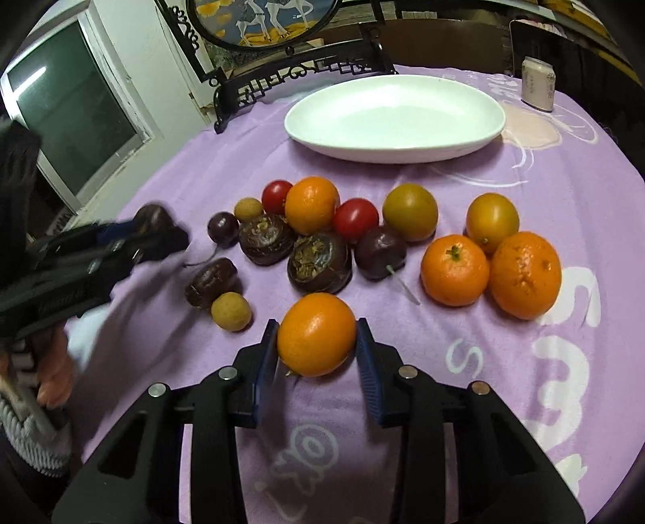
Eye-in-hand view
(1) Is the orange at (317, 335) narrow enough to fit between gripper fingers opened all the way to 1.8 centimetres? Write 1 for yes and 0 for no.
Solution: 0
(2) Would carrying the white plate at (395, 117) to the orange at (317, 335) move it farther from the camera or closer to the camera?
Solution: Closer.
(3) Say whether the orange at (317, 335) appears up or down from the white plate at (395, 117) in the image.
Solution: Down.
